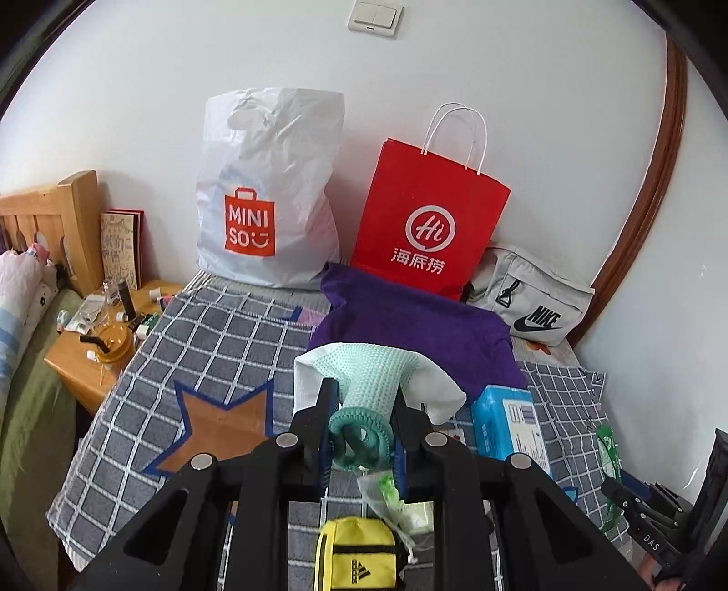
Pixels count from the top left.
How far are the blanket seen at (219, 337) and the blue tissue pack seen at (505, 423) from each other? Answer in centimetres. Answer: Roughly 40.4 cm
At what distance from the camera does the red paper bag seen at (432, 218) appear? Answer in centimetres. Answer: Roughly 43.0 cm
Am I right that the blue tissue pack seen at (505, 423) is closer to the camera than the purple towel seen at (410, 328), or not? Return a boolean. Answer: True
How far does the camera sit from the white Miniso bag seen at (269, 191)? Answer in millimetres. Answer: Roughly 324 mm
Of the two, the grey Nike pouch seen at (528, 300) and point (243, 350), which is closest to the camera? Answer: Point (243, 350)
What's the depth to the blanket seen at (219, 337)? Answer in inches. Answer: Roughly 14.2 in
